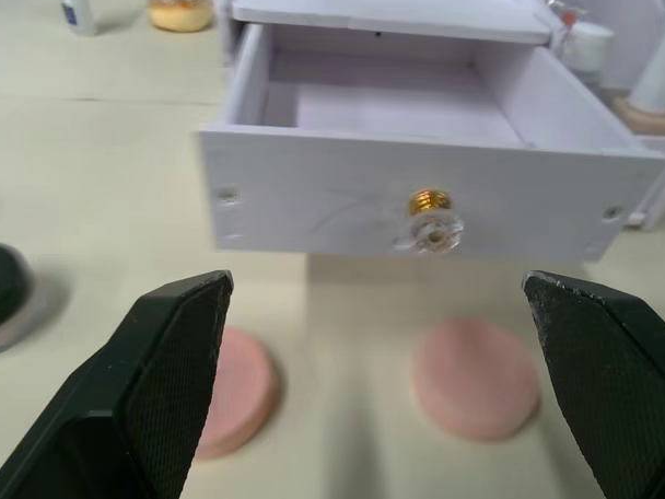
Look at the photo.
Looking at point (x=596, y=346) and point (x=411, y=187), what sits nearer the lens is point (x=596, y=346).
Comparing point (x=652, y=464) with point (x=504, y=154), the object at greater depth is point (x=504, y=154).
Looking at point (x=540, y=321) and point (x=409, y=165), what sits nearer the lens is point (x=540, y=321).
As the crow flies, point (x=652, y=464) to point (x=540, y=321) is 3.6 centimeters.
